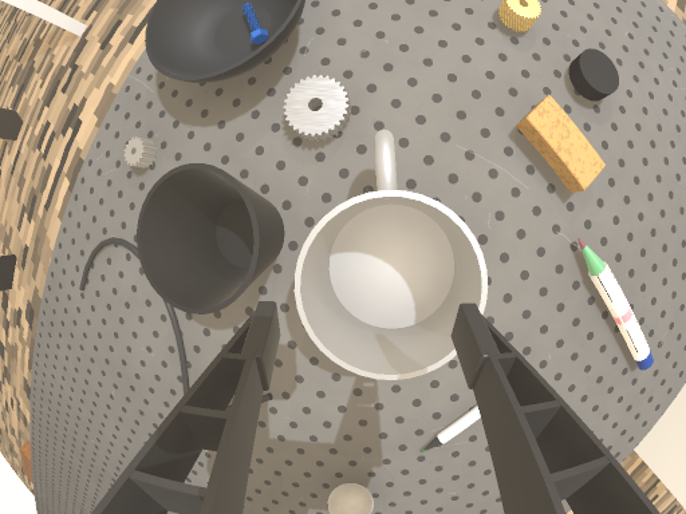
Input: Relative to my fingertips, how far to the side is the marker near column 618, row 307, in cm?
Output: 19.7 centimeters right
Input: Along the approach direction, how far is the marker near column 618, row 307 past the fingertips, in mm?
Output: ~57 millimeters
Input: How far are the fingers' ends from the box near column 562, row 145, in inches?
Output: ~7.0 inches
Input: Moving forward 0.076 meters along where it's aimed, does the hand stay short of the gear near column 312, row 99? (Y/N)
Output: Y
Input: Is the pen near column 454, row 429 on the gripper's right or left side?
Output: Right
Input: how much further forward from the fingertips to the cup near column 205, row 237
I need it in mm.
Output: ~116 millimeters
